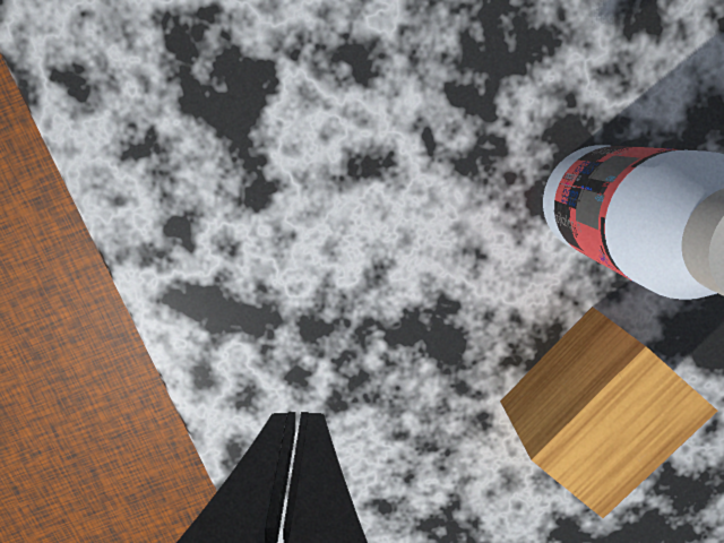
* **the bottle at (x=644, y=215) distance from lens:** 17.5 cm.
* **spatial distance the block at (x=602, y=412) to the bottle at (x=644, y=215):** 8.6 cm.
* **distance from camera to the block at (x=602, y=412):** 22.6 cm.
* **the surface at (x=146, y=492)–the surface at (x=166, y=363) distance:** 119.8 cm.
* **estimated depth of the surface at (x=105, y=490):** 131.8 cm.
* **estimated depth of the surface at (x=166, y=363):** 27.4 cm.
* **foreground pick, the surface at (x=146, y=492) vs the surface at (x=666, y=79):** The surface at (x=666, y=79).
